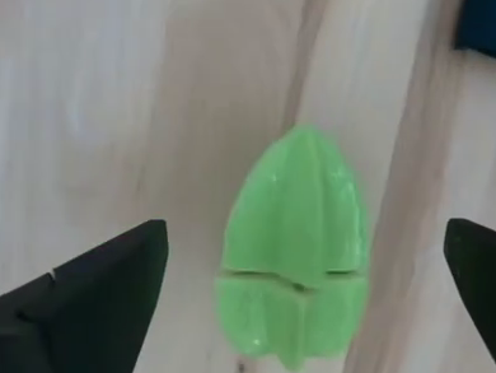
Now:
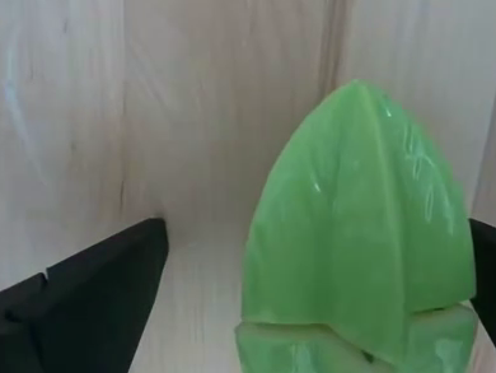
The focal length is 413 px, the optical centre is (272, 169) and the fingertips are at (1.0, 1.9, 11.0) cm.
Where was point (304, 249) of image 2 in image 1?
[261, 221]
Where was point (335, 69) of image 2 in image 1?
[293, 114]
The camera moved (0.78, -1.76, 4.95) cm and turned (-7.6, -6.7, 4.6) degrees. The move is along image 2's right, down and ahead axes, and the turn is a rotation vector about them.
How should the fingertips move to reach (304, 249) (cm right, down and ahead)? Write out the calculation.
In image 1: (261, 221)
Lens distortion: small
Corrected for the turn = (261, 221) rotated by (7.6, 6.7, -4.6) degrees = (311, 165)
Disparity in y = 165 - 249 = -84 px
Pixels from centre = 165 - 169 = -4 px
Depth = (focal length * move down - pixels from centre * move ahead) / disparity = (413 * (-1.76) - (-4) * 4.95) / (-84) = (-726.88 - (-19.8)) / (-84) = -707.08 / (-84) = 8.4 cm
Right of the camera = (x - centre x) * depth / focal length = (304 - 272) * 8.4 / 413 = 0.7 cm
Down from the camera = (y - centre y) * depth / focal length = (249 - 169) * 8.4 / 413 = 1.6 cm
From the fingertips = (right, down, depth) - fingertips = (0.7, 1.6, 8.4) - (1.0, 1.9, 11.0) = (-0.3, -0.3, -2.6) cm
Between the fingers? maybe
